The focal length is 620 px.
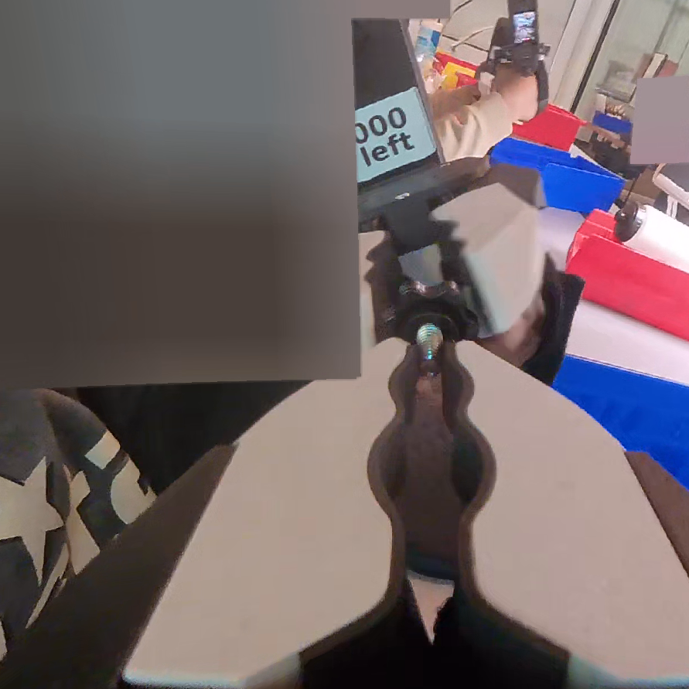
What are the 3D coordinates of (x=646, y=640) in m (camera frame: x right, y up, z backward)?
(0.033, -0.032, -0.062)

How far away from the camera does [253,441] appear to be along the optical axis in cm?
9.9

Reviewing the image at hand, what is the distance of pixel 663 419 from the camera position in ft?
1.609

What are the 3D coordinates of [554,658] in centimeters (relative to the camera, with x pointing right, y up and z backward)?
(2.2, -3.3, -6.2)

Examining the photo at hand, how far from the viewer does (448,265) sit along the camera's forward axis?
6.38 inches

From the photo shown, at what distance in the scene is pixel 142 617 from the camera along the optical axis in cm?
7.2

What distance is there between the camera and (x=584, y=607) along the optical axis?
0.066m

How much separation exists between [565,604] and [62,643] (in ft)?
0.182

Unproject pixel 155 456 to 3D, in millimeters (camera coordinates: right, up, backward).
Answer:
(-105, -65, -374)

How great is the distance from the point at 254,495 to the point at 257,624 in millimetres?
21

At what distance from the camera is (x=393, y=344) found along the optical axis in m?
0.123

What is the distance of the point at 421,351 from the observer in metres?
0.141

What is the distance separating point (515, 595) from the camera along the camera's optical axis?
0.225ft

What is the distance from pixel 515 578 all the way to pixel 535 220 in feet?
0.427

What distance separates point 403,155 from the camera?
10.73 inches

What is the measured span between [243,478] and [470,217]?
127mm
